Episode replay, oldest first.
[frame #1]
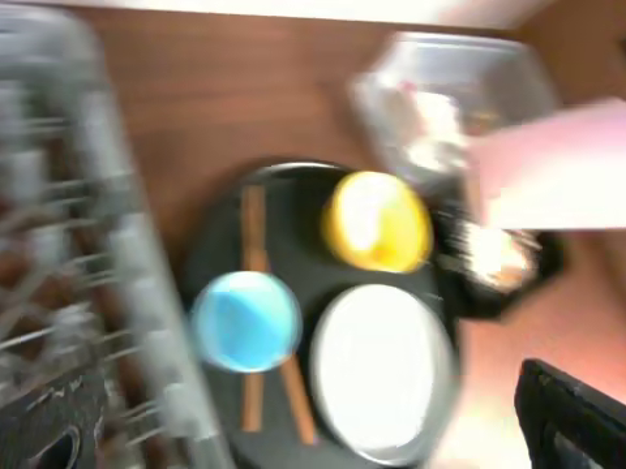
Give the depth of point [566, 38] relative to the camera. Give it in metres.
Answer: 0.779 m.
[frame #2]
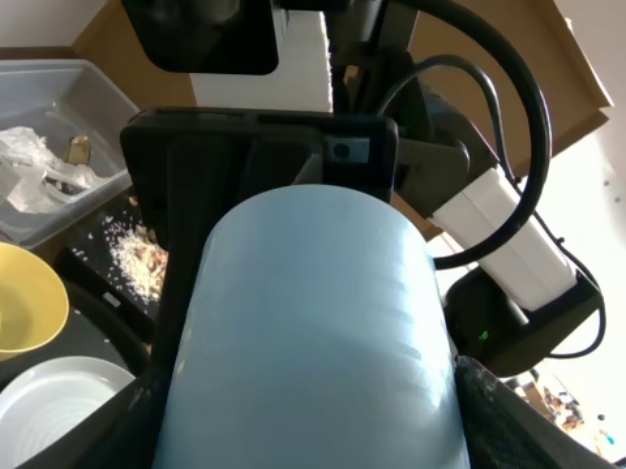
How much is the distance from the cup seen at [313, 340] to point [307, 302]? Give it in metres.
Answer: 0.008 m.
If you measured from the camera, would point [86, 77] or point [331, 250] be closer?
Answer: Point [331, 250].
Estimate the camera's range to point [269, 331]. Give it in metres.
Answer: 0.078 m.
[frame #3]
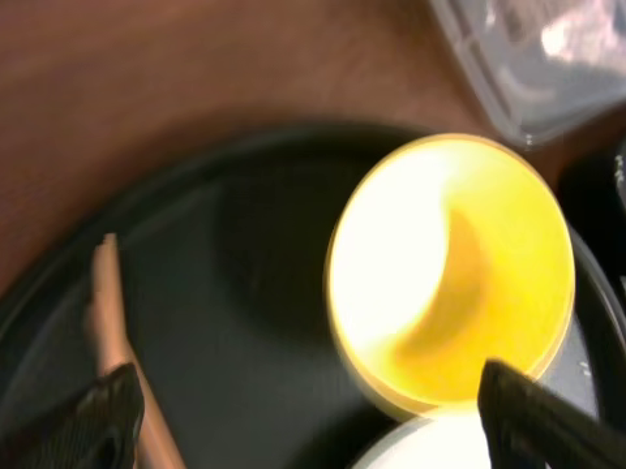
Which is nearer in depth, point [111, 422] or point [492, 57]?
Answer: Point [111, 422].
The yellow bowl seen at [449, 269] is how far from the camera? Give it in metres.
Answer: 0.233 m.
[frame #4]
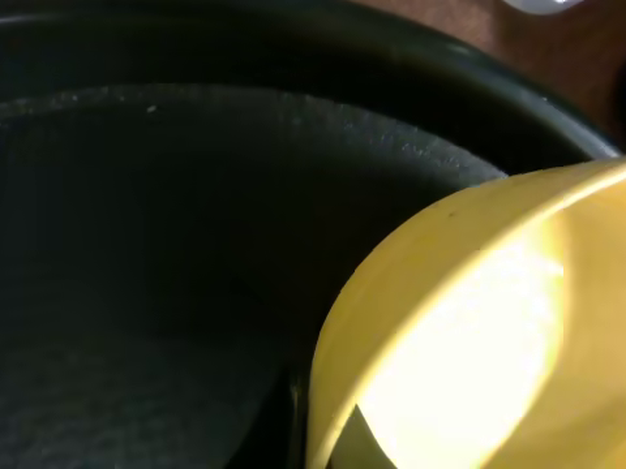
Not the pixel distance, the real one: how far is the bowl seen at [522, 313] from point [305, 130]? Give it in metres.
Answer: 0.076 m.
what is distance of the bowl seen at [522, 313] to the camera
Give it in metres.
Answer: 0.115 m.
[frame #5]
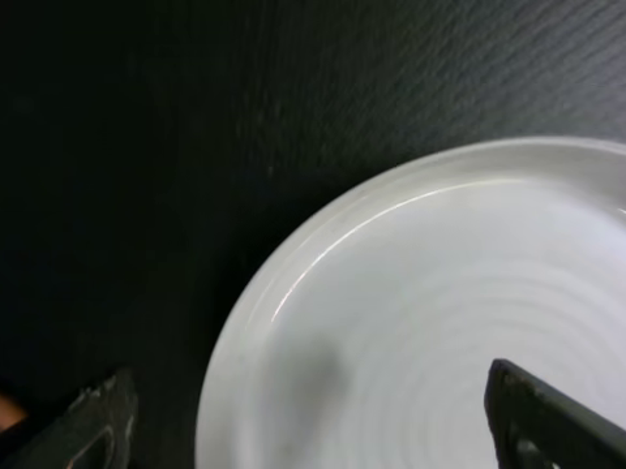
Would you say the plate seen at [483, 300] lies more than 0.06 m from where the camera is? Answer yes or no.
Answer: Yes.
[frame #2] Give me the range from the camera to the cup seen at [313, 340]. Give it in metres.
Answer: 0.076 m.
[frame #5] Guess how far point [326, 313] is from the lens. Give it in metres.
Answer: 0.137 m.
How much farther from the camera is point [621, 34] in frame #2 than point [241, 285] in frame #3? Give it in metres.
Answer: 2.080 m.
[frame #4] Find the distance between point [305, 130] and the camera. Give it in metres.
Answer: 0.109 m.
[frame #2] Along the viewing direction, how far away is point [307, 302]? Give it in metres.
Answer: 0.082 m.
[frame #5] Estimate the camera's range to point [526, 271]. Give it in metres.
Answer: 0.134 m.
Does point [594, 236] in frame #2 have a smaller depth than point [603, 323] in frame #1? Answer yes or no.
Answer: No.
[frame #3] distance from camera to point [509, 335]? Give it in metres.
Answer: 0.208 m.
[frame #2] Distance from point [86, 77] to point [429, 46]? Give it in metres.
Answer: 0.569 m.
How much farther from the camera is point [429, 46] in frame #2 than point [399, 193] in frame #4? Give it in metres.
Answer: 0.535 m.
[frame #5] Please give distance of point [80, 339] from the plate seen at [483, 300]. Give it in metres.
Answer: 0.135 m.
